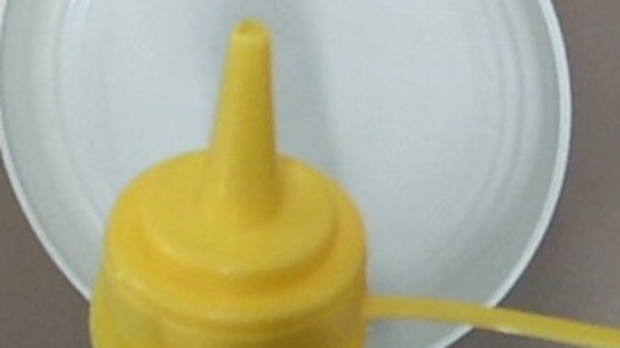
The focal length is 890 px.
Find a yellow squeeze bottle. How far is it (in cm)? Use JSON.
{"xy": [227, 294], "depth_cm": 12.4}
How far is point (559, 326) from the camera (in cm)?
29.7
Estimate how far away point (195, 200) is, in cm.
13.3
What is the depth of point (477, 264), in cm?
28.8
